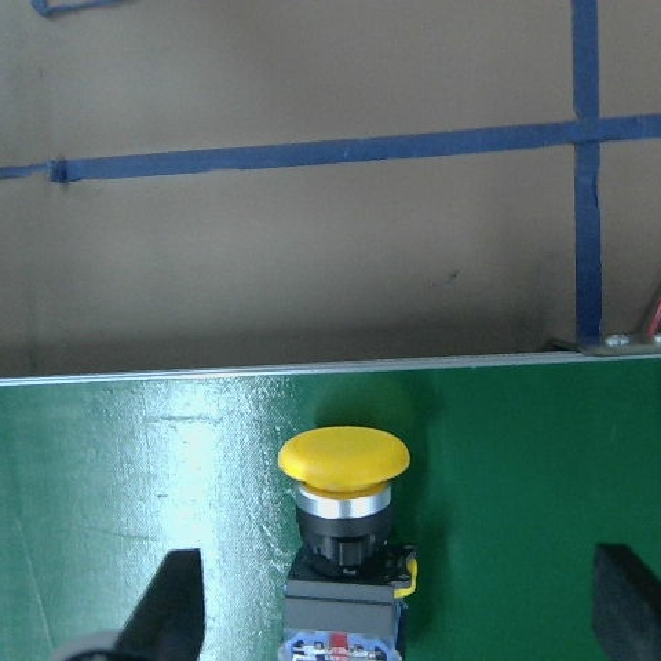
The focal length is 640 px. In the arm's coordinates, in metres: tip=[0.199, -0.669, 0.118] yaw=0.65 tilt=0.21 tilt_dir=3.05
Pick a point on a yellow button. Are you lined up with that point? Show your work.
Yellow button: pixel (336, 460)
Spot straight below the gripper: (408, 507)
Offset right in the image ≈ -0.020 m
Offset up in the image ≈ 0.019 m
Image right, in the arm's axes = (cos(yaw), sin(yaw)) = (cos(0.65), sin(0.65)) = (0.796, 0.605)
Image up, in the arm's axes = (-sin(yaw), cos(yaw)) = (-0.605, 0.796)
Move = offset right × image right + offset up × image up = -0.020 × (0.796, 0.605) + 0.019 × (-0.605, 0.796) = (-0.027, 0.003) m
New position = tip + move = (0.199, -0.669) + (-0.027, 0.003) = (0.172, -0.666) m
Length of the move = √((-0.027)² + 0.003²) = 0.027 m
Lined up (within 0.02 m)? 0.027 ≥ 0.02, so no
